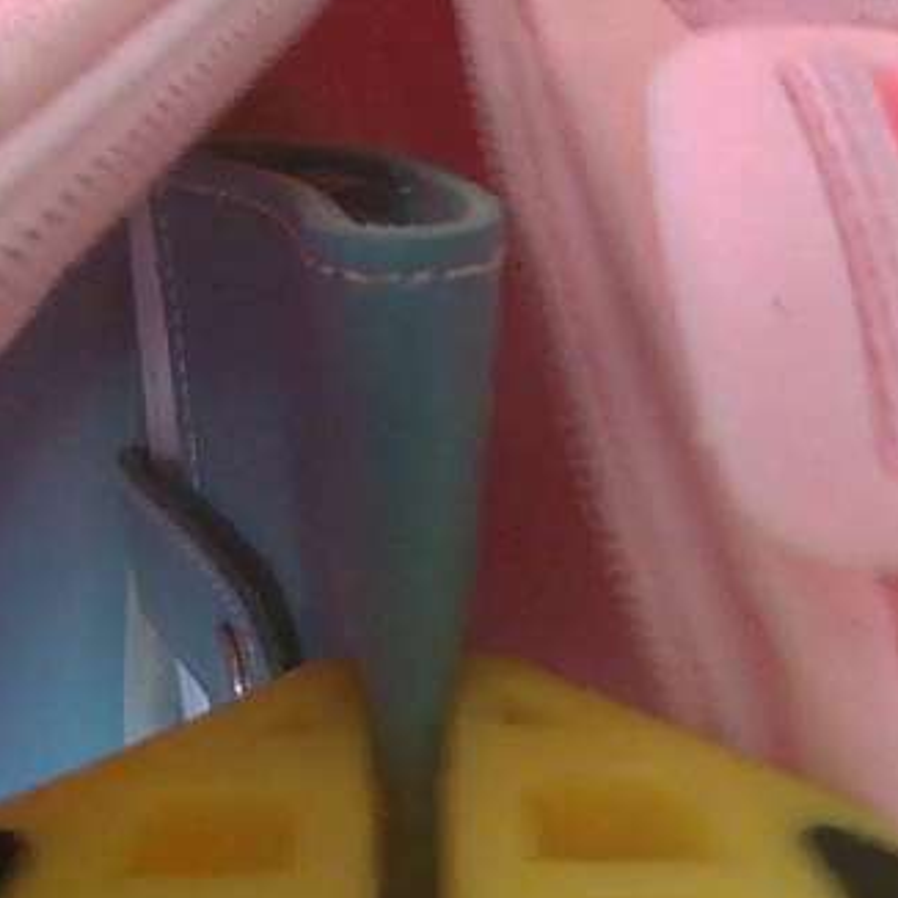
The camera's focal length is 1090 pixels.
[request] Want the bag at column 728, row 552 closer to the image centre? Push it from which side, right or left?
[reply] right
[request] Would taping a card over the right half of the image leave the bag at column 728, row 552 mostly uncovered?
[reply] no
